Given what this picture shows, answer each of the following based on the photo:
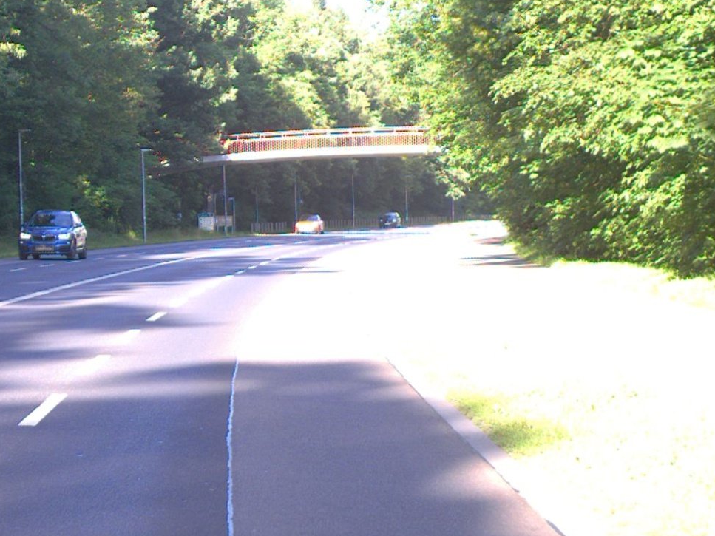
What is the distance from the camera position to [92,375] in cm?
2407

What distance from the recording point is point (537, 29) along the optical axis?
171 ft

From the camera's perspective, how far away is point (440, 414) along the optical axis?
20066 millimetres

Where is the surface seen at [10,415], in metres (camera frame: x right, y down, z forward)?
(-2.61, 1.10, 18.97)

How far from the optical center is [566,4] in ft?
166

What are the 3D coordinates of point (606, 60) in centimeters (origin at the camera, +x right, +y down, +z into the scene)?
(459, -381, 4701)

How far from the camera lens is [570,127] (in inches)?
2136

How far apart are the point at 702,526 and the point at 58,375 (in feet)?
40.2

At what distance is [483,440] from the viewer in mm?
17805

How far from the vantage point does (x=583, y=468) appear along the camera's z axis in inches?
613

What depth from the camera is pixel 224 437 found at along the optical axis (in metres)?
17.6

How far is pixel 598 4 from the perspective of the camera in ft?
167

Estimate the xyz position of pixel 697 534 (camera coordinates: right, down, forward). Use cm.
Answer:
(162, 126, 1216)

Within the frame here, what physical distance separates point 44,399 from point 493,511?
7944 mm
